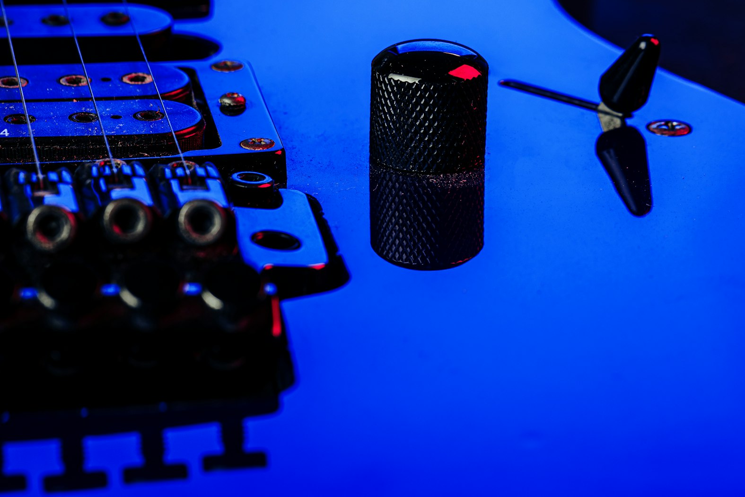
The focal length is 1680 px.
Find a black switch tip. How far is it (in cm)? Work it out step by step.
Location: (631, 76)
Edges: (611, 109), (653, 37)
Apparent span = √((653 − 611)² + (109 − 37)²) = 83 px
Physical span ≈ 1.4 cm
Distance from the camera = focal length × physical span / apparent span = 1680 × 1.4 / 83 = 28.3 cm
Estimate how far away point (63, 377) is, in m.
0.201
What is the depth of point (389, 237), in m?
0.238
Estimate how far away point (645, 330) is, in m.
0.218
